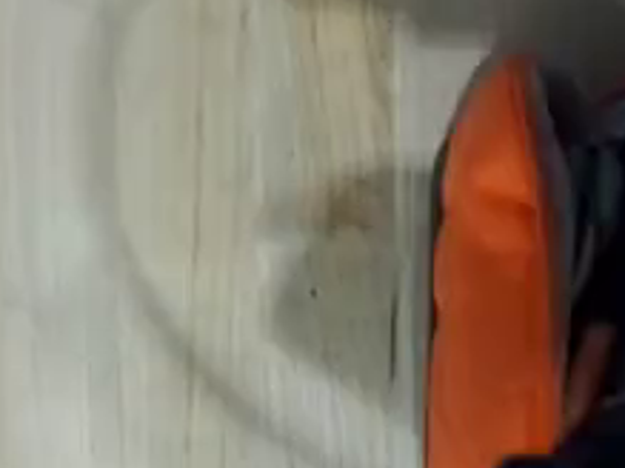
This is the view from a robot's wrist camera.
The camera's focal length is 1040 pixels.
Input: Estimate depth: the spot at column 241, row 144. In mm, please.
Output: 344 millimetres
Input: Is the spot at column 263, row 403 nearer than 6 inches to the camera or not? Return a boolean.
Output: false
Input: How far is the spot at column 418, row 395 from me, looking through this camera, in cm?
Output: 34 centimetres
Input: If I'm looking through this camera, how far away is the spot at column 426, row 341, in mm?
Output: 338 millimetres
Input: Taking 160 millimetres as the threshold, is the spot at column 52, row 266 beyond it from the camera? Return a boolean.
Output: true
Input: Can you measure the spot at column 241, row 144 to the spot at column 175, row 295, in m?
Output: 0.05 metres
